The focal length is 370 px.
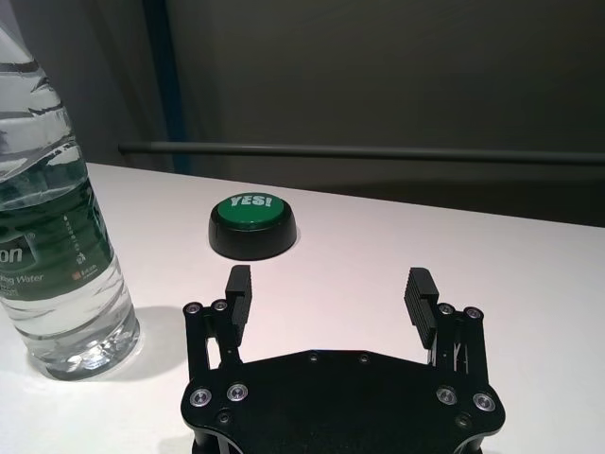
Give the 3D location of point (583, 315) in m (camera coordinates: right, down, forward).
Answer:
(0.212, 0.064, 0.281)

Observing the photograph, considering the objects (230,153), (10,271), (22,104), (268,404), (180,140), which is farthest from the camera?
(180,140)

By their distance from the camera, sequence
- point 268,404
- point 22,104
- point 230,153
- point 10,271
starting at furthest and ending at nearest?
point 230,153
point 10,271
point 22,104
point 268,404

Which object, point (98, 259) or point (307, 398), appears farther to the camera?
point (98, 259)

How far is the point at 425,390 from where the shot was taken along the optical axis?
105 millimetres

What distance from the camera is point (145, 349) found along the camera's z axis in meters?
0.254

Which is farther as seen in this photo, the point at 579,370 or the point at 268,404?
the point at 579,370

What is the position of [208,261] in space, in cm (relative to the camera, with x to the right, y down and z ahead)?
(-8.9, 2.8, 34.5)

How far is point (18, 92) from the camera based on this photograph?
0.511 feet

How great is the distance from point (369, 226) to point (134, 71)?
0.717 meters

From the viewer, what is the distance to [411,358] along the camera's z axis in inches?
9.70

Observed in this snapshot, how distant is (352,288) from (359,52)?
64.3 cm

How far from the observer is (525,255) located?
1.148ft

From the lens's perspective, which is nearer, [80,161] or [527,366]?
[80,161]

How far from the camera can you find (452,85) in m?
0.785

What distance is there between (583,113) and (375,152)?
1.464 ft

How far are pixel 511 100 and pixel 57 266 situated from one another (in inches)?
34.07

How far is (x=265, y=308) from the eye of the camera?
29.0cm

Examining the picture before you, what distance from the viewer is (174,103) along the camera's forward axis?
932mm

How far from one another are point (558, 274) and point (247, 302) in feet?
0.972

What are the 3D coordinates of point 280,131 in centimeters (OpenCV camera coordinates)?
(-6.0, -24.3, 91.2)

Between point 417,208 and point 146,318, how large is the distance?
1.018 feet

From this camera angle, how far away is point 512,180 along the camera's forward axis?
0.857m
